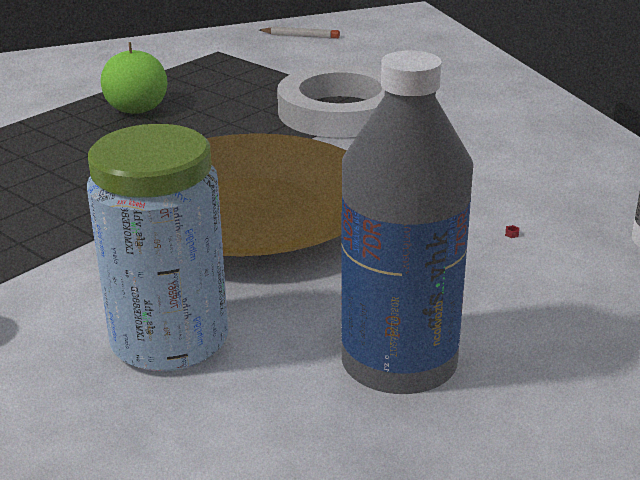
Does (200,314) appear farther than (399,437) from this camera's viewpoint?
Yes

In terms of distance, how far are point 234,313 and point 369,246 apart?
145 millimetres

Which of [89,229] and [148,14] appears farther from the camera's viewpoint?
[148,14]

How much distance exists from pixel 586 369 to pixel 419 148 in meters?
0.18

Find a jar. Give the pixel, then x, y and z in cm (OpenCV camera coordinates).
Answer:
(158, 245), at (-8.7, 0.3, 52.2)

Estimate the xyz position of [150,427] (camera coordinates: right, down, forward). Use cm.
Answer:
(-9.2, 10.2, 53.0)

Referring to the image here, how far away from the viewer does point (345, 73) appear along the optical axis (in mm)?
923

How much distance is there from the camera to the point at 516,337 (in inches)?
23.56

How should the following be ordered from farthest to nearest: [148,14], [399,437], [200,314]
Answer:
[148,14] > [200,314] > [399,437]

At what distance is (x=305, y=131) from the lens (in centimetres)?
86.0

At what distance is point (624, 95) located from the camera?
3.20m

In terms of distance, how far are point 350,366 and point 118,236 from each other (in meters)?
0.15

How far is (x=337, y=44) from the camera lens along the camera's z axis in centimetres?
106.8

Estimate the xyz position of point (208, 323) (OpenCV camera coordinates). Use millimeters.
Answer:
(-65, 48, 564)

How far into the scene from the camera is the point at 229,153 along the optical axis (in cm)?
79.0

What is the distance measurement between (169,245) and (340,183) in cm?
25.0

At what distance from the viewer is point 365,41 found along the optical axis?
3.528 ft

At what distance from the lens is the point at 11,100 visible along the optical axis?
0.94 metres
